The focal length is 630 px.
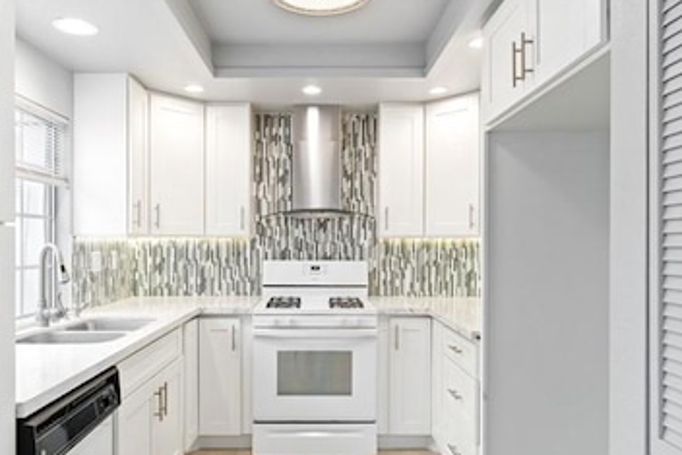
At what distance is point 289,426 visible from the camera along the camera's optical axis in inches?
149

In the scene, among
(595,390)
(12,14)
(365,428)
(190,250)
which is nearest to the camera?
(12,14)

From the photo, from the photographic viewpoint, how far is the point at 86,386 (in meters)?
1.90

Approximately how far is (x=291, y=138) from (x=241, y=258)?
37.0 inches

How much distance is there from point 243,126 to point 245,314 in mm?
1271

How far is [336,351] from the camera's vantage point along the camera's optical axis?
3.83 meters

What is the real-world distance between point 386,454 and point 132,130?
249 cm

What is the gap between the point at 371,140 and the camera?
15.2 ft

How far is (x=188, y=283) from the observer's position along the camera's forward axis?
4.51m

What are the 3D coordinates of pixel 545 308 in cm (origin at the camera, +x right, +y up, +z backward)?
(88, -36, -276)

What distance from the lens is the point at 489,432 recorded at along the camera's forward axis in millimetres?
2737

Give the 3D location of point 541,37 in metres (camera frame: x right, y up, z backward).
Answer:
(0.64, 0.61, -2.09)

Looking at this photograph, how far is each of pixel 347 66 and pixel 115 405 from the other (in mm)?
2353

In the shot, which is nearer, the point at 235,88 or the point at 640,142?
the point at 640,142

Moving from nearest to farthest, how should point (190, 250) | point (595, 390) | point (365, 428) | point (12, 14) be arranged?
point (12, 14), point (595, 390), point (365, 428), point (190, 250)

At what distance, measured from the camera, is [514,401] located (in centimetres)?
274

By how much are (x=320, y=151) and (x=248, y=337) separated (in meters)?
1.36

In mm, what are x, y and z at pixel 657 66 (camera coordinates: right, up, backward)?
(652, 329, -1353)

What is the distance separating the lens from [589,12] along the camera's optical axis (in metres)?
1.71

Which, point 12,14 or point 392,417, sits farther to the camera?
point 392,417

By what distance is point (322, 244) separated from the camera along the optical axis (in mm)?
4592

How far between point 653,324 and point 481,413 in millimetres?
1581

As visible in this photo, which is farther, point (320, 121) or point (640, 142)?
point (320, 121)
